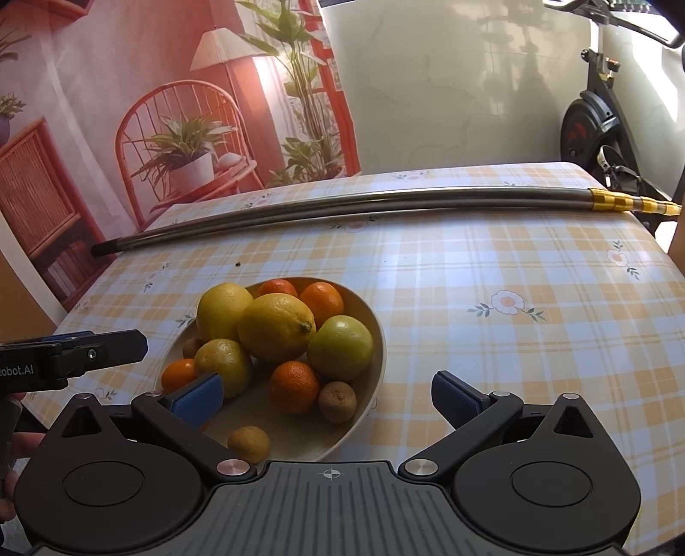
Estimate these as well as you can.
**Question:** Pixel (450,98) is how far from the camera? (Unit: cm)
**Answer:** 112.2 cm.

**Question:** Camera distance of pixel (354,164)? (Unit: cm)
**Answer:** 127.2 cm.

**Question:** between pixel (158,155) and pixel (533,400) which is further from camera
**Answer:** Pixel (158,155).

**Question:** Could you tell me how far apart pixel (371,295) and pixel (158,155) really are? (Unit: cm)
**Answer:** 76.5 cm.

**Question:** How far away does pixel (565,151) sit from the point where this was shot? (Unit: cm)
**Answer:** 94.9 cm.

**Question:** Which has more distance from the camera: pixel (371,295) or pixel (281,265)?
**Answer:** Pixel (281,265).

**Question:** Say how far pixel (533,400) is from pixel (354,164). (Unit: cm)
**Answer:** 126.9 cm.

